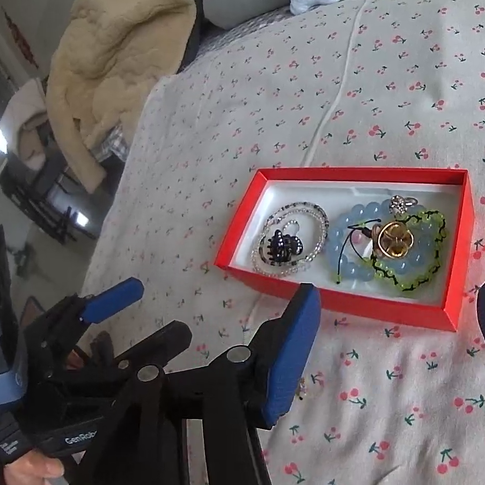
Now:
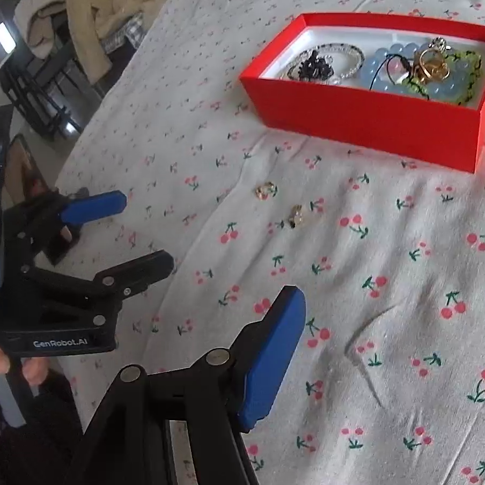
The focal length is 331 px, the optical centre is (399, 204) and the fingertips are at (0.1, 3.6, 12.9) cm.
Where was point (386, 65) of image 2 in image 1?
[349, 238]
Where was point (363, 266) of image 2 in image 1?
[367, 433]
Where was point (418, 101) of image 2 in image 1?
[385, 301]
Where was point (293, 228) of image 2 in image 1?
[301, 401]
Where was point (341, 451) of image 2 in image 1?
out of view
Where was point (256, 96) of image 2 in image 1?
[236, 277]
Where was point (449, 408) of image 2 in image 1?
out of view
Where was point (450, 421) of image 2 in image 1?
out of view
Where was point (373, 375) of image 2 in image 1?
out of view
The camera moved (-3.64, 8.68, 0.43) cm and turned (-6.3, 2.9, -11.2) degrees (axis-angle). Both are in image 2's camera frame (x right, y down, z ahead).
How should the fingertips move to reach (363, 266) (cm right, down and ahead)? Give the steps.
Match in image 1: (367, 433)
Lens distortion: too large to triangulate
Estimated depth: about 18.7 cm
Right of the camera = (x - centre x) * depth / focal length = (363 - 399) * 18.7 / 331 = -2.0 cm
Down from the camera = (y - centre y) * depth / focal length = (266 - 204) * 18.7 / 331 = 3.5 cm
Offset = (right, down, depth) - fingertips = (-2.0, 3.5, 18.7) - (0.1, 3.6, 12.9) = (-2.1, -0.1, 5.8) cm
Between the fingers? no
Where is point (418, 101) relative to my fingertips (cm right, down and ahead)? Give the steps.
Match in image 1: (385, 301)
Lens distortion: small
Corrected for the turn = (385, 301) rotated by (6.3, -2.9, 11.2) degrees = (354, 257)
Disparity in y = 257 - 101 = 156 px
Pixels from centre = 257 - 204 = 53 px
Depth = (focal length * move down - pixels from centre * move ahead) / disparity = (331 * 8.68 - 53 * 0.43) / 156 = (2873.08 - 22.79) / 156 = 2850.29 / 156 = 18.3 cm
Right of the camera: about 1.1 cm
Down from the camera: about -6.0 cm
Offset = (right, down, depth) - fingertips = (1.1, -6.0, 18.3) - (0.1, 3.6, 12.9) = (1.0, -9.6, 5.4) cm
Between the fingers? no
